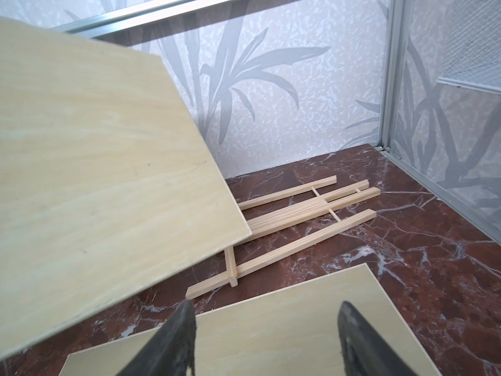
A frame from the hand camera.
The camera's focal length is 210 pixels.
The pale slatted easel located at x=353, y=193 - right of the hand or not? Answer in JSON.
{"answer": true}
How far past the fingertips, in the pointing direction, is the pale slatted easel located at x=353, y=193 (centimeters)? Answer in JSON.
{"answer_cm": 34.2}
